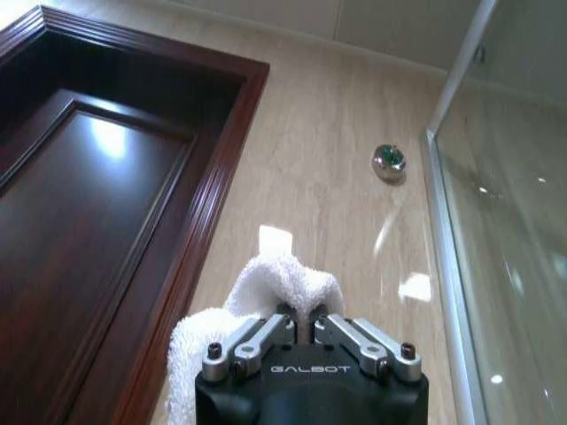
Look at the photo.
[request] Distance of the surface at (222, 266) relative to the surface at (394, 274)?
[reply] Best guess: 36.0 cm.
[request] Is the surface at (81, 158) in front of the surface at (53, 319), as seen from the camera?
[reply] no
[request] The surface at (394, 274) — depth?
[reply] That's 60.7 cm.
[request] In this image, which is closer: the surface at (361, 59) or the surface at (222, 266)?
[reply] It looks like the surface at (222, 266) is nearer.
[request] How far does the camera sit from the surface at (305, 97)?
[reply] Estimated at 91.4 cm.
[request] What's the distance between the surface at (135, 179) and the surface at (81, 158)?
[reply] Around 17.5 cm, point to point.
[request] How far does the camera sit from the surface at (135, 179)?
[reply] Its depth is about 81.4 cm.
